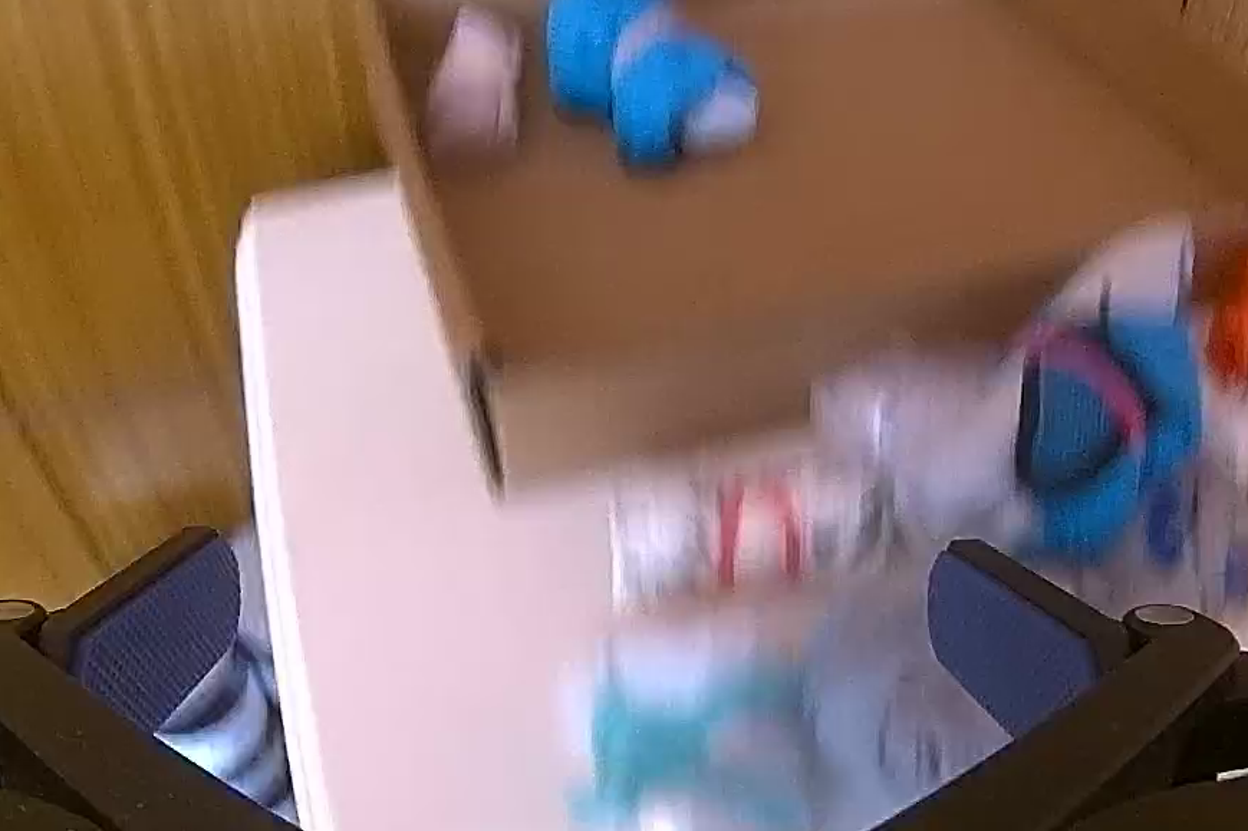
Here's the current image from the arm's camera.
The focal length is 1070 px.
what depth is the small pink roll at x=477, y=73 at
Give it in centimeters. Answer in JSON.
=> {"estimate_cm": 38.7}
I'm about to grab the small pink roll at x=477, y=73. How wide is it in centimeters? Answer in JSON.
=> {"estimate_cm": 3.4}
Could you check which is nearer to the camera, the shallow cardboard box at x=882, y=249 or the white table at x=381, y=478? Answer in JSON.
=> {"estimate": "white table"}
